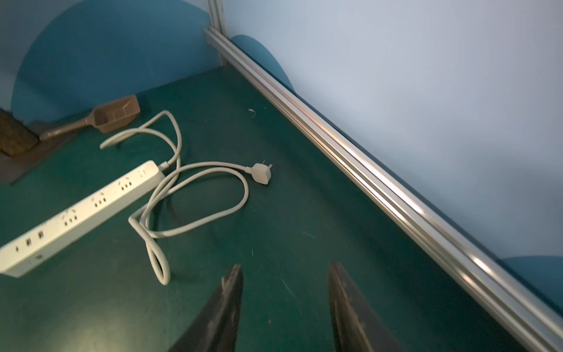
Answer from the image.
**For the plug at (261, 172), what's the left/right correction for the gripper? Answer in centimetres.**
Just about 4.0 cm to the left.

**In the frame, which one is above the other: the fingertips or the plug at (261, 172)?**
The plug at (261, 172) appears above the fingertips in the frame.

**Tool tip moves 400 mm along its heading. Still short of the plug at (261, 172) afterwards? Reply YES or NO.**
NO

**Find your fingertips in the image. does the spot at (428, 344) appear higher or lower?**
The spot at (428, 344) is lower in the image.

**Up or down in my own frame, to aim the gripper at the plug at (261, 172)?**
Go down.

